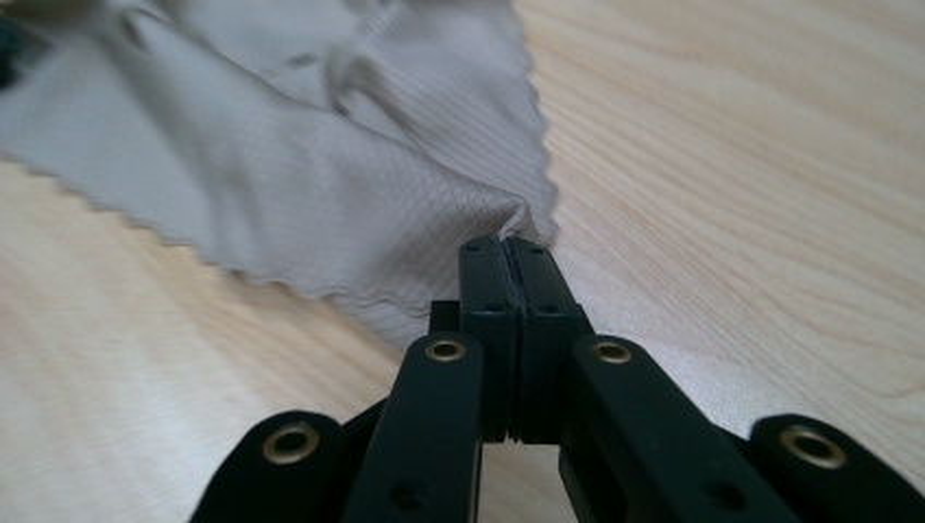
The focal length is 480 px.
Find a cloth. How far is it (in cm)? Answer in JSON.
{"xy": [328, 140], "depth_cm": 13.0}
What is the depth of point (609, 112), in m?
0.161
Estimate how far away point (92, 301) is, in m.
0.132
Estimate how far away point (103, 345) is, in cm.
12.6
